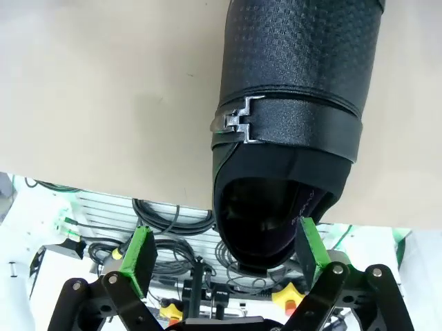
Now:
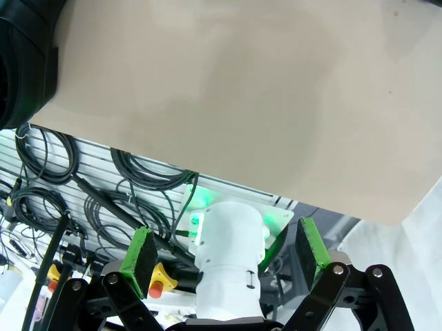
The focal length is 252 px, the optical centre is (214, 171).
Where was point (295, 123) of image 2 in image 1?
out of view
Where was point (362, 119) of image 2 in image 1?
out of view
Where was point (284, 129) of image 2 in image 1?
out of view
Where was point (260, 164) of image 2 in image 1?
out of view
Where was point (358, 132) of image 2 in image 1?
out of view
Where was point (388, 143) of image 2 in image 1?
out of view
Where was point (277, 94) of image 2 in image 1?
out of view
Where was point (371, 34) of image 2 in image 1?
out of view
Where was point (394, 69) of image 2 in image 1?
out of view
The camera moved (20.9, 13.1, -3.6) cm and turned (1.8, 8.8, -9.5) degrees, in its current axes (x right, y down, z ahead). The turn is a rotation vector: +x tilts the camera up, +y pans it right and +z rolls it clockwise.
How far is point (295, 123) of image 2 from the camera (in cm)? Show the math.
Match in image 1: out of view, so can't triangulate
Depth by eye ≈ 25.2 cm
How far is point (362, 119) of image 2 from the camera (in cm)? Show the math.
Match in image 1: out of view, so can't triangulate
Depth by eye ≈ 23.2 cm
